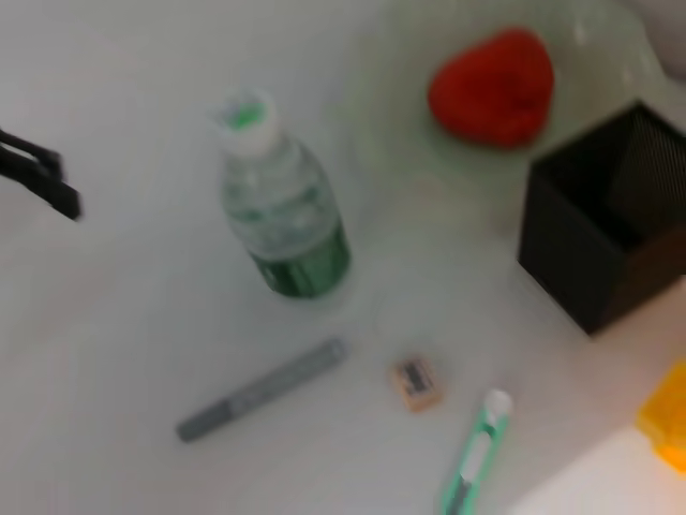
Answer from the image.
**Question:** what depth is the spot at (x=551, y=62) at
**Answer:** roughly 48.0 cm

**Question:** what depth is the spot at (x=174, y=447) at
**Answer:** roughly 39.2 cm

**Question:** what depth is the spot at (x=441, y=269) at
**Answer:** roughly 42.2 cm

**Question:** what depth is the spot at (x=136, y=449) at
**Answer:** roughly 39.5 cm

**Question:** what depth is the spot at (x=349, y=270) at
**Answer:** roughly 43.3 cm

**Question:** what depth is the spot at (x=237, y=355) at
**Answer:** roughly 41.5 cm

